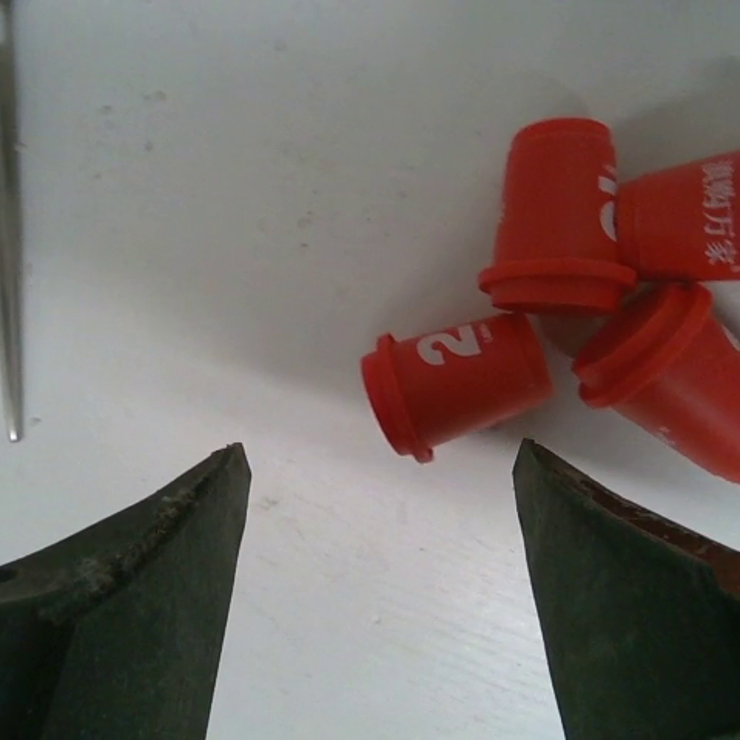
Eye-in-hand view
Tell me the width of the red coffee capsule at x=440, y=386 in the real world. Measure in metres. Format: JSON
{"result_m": 0.027}
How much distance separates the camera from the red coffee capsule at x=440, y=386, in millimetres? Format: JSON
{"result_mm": 151}
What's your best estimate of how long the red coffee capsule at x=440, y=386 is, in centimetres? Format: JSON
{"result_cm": 4.5}
